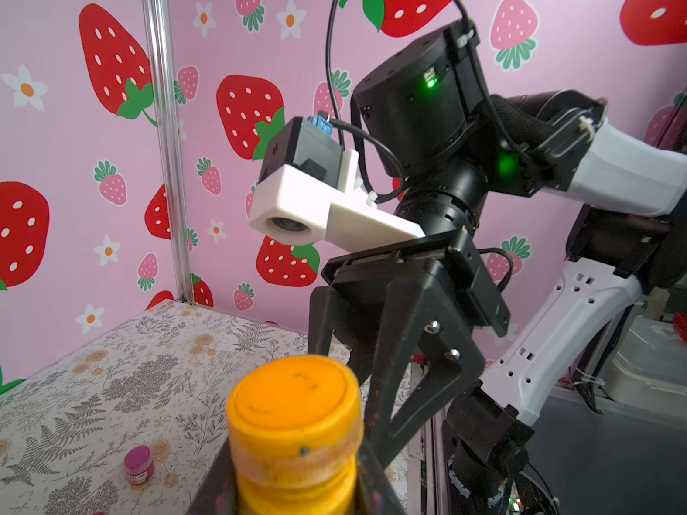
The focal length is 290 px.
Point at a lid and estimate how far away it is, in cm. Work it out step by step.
Location: (293, 411)
Edge pixels: (229, 429), (361, 414)
Apparent size = sqrt((361 - 229)**2 + (429 - 414)**2) = 133 px
True size ~ 3.0 cm
Depth = focal length * true size / apparent size = 290 * 3.0 / 133 = 6.5 cm
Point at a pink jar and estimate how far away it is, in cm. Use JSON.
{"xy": [139, 465], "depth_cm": 38.9}
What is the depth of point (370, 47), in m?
0.534
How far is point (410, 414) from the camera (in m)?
0.143
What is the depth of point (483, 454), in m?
0.359
